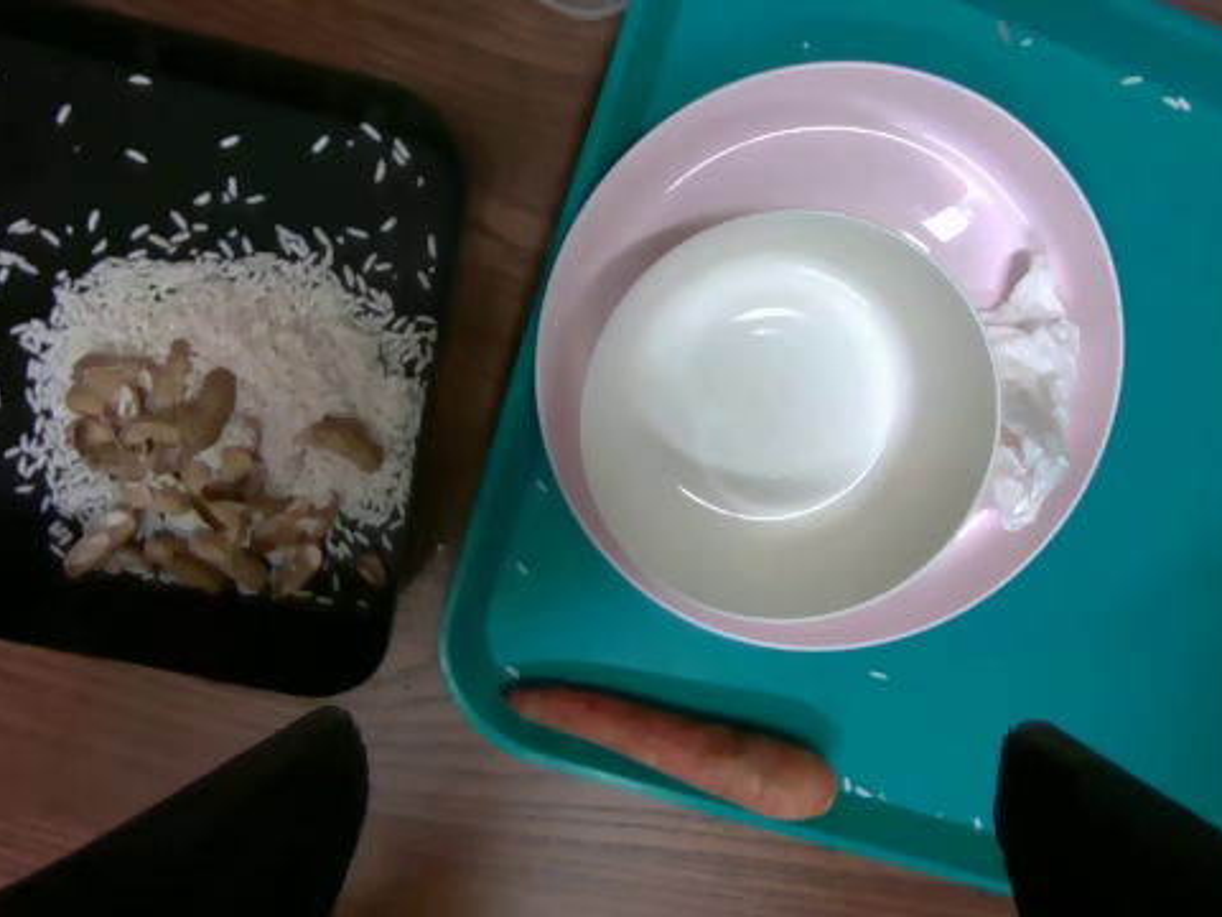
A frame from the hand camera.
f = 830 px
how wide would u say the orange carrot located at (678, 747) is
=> about 22 mm
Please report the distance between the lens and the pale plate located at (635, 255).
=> about 260 mm
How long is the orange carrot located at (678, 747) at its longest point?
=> about 122 mm
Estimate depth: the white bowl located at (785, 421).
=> about 280 mm
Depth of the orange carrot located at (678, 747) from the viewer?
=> about 294 mm
